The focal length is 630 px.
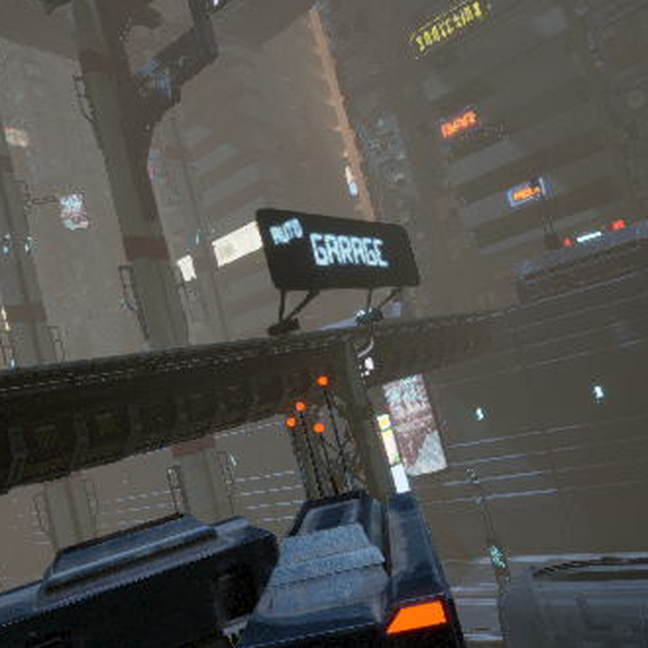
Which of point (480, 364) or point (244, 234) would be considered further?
point (244, 234)

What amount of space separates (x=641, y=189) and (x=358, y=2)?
24.2 meters

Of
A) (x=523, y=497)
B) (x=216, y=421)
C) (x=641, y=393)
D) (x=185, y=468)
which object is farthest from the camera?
(x=523, y=497)

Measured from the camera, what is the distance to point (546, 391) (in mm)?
30834

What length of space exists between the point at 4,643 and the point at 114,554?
1.07 m

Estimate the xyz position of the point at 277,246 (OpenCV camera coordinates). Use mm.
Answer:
(-1164, -1818, 14969)

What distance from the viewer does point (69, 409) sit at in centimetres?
1200

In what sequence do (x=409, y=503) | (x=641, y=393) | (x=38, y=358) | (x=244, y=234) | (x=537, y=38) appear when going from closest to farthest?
(x=409, y=503) < (x=641, y=393) < (x=38, y=358) < (x=537, y=38) < (x=244, y=234)

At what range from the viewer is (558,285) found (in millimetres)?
30724

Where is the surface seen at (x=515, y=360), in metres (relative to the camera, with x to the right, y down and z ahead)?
(9.14, 1.83, 31.35)

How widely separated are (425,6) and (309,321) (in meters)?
25.4

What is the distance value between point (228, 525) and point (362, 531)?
10.2ft

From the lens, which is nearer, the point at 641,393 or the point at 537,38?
the point at 641,393

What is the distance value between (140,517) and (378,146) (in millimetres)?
33655

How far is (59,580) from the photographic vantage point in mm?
5183

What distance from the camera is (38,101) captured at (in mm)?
72635

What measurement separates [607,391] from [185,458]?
62.7ft

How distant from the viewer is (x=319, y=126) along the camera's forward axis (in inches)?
2568

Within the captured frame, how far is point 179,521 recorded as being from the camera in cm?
579

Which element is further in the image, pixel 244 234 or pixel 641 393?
pixel 244 234

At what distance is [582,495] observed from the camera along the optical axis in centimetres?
3002

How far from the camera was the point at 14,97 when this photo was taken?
73271mm

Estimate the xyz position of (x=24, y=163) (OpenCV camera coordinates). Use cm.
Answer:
(-3745, -1977, 7586)
